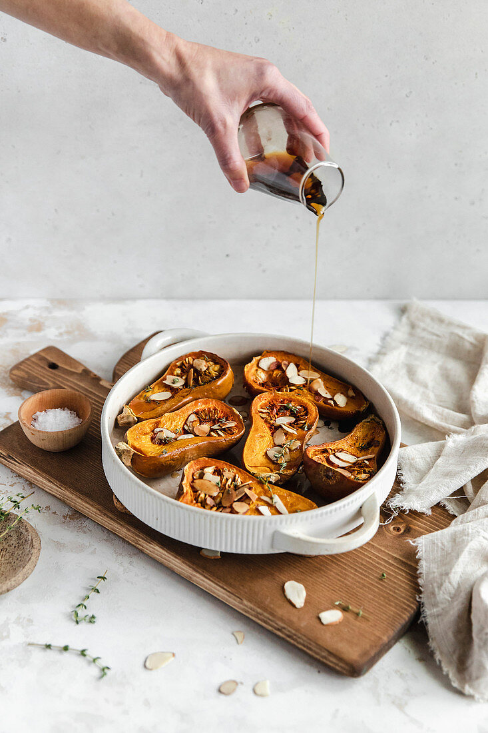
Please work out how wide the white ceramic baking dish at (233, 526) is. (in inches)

9.9 inches

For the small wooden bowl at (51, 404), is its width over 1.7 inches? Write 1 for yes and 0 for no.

1

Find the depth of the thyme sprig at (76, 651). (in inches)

33.5 inches

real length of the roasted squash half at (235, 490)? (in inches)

4.7 inches

